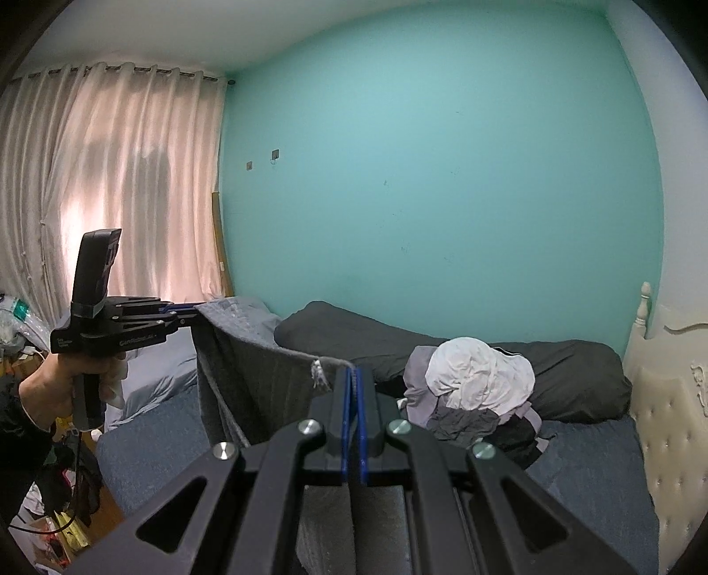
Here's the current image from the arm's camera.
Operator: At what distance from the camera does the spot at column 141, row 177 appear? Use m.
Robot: 1.222 meters
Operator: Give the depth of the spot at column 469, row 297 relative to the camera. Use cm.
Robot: 119.5 centimeters
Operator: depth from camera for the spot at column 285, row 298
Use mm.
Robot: 1778 millimeters
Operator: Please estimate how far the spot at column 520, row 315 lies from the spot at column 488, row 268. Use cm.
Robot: 26.6 centimeters
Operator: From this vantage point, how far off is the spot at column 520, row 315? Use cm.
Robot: 108.0 centimeters
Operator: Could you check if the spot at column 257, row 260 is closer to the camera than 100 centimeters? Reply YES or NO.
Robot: NO
